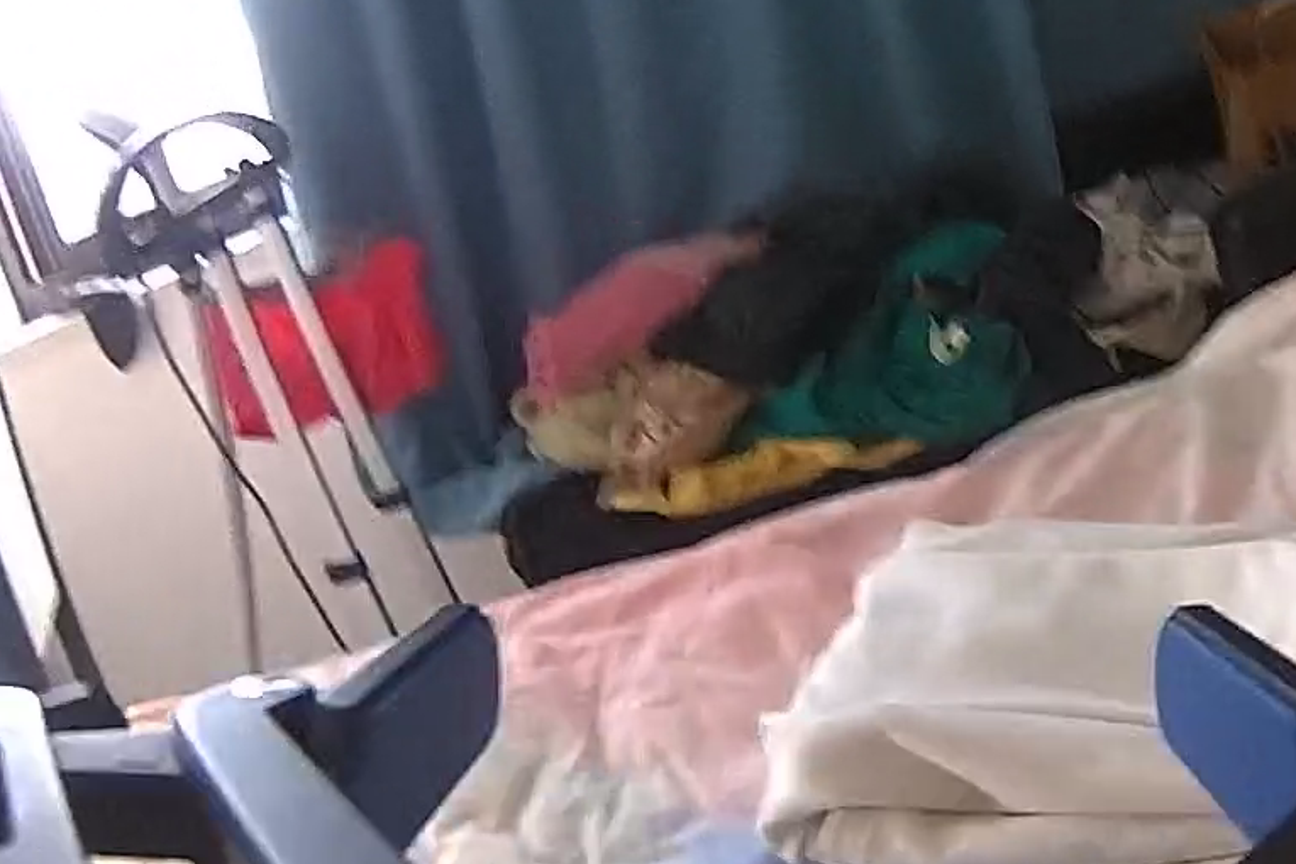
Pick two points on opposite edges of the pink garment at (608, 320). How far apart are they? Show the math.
Physical span ≈ 34.9 cm
Edges: (527, 379), (728, 235)
Apparent span = √((728 − 527)² + (379 − 235)²) = 247 px
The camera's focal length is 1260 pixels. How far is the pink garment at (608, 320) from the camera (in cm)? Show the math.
Depth = focal length × physical span / apparent span = 1260 × 34.9 / 247 = 178.0 cm
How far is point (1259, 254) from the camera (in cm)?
130.1
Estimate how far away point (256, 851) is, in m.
0.069
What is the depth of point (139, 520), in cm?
189.5
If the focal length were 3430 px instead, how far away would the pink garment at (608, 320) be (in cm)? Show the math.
Depth = focal length × physical span / apparent span = 3430 × 34.9 / 247 = 484.6 cm
